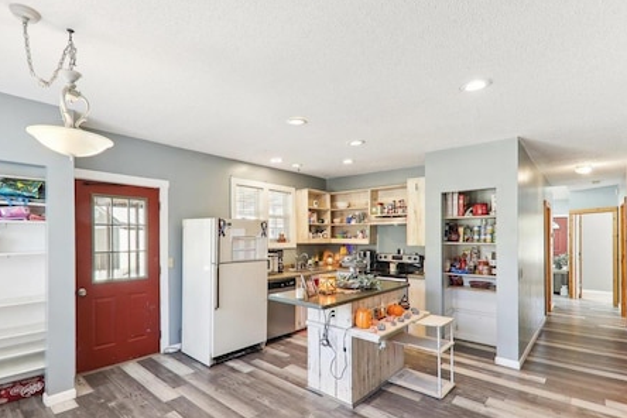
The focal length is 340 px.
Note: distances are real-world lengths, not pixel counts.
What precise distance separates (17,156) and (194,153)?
205 centimetres

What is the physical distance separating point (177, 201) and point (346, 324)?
8.26 feet

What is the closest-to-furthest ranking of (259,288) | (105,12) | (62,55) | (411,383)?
(105,12) → (62,55) → (411,383) → (259,288)

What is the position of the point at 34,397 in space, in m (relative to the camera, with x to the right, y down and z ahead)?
(-2.45, 1.65, 2.57)

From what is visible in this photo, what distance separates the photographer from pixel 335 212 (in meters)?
6.58

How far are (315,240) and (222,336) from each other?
270 centimetres

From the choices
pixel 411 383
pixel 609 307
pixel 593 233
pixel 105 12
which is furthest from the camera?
pixel 593 233

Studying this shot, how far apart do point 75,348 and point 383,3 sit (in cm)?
368

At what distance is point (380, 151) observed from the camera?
4.66 m

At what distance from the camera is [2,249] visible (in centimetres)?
258

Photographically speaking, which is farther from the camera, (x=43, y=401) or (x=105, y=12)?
(x=43, y=401)

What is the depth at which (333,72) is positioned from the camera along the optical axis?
2404 mm

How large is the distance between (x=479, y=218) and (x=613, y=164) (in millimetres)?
2523

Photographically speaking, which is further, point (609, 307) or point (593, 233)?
point (593, 233)

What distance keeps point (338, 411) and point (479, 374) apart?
176 cm

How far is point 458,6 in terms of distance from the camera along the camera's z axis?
180cm

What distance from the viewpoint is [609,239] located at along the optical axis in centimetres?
884

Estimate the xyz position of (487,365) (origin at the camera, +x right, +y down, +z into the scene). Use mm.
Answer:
(1894, 1762, 4024)

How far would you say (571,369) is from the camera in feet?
13.2

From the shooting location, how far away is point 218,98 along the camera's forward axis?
272 cm

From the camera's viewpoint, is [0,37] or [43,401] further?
[43,401]

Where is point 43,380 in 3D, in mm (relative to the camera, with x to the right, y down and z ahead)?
(-2407, 1521, 2630)

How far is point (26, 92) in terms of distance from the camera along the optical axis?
245 centimetres
